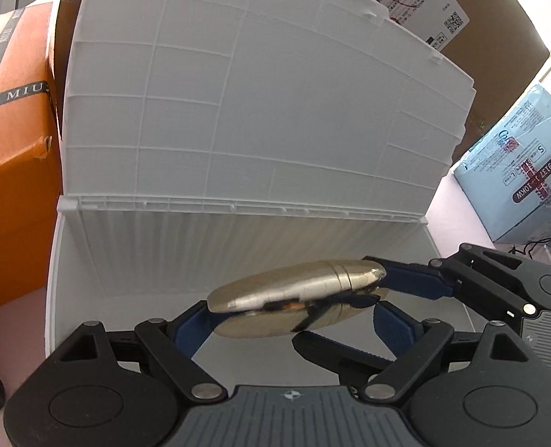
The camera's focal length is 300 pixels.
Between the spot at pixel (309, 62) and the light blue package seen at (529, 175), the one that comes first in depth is the spot at pixel (309, 62).
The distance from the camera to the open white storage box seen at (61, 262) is 9 centimetres.
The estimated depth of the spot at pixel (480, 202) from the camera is 47 centimetres.
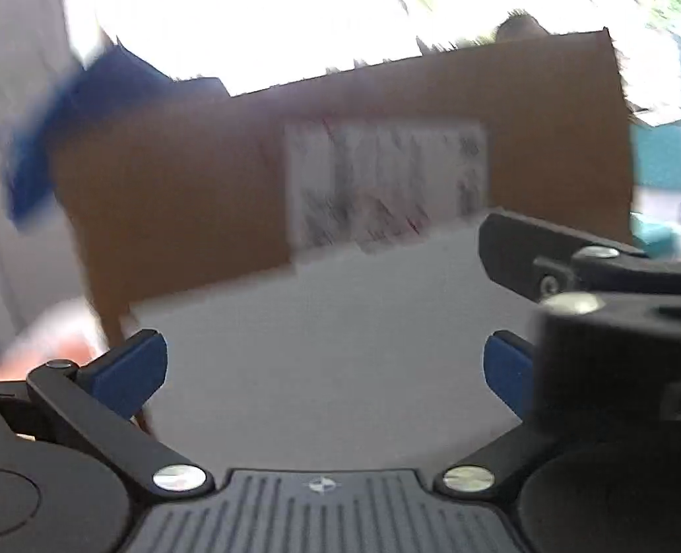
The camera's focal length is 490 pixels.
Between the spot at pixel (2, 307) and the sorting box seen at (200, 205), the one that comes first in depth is the sorting box seen at (200, 205).
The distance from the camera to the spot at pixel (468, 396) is 24 centimetres.
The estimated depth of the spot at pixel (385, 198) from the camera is 31 centimetres.
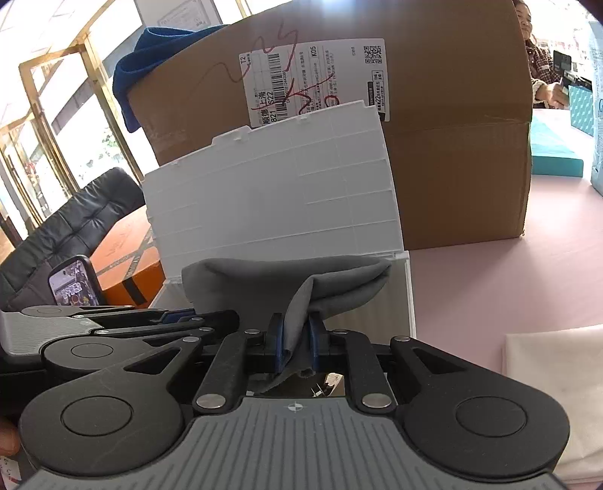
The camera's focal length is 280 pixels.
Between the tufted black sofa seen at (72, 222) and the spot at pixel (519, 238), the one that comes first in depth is the spot at pixel (519, 238).
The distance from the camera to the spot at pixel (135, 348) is 10 centimetres.
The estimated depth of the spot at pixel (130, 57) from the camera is 22 centimetres.
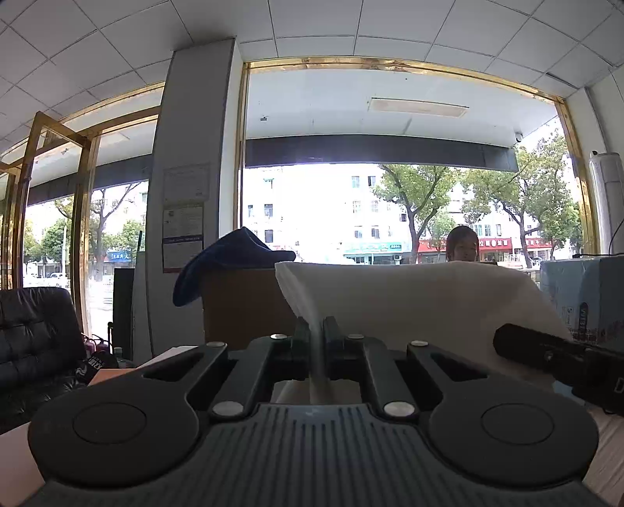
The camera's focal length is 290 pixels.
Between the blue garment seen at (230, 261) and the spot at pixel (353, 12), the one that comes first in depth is the blue garment seen at (230, 261).
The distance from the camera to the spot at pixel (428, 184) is 380 centimetres.
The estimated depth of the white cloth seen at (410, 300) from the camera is 18 centimetres.
